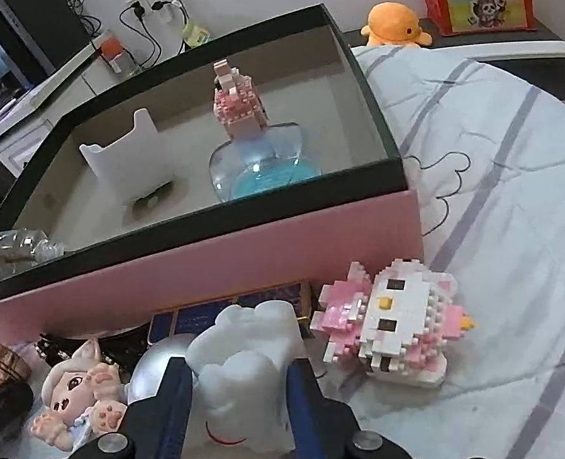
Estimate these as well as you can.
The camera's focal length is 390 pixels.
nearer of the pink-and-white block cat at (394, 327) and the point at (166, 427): the point at (166, 427)
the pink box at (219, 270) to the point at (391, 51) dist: 26 cm
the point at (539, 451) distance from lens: 9 cm
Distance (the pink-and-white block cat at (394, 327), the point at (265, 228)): 6 cm
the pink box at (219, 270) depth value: 16 cm
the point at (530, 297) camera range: 13 cm
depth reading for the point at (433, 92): 24 cm
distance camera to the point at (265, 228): 14 cm
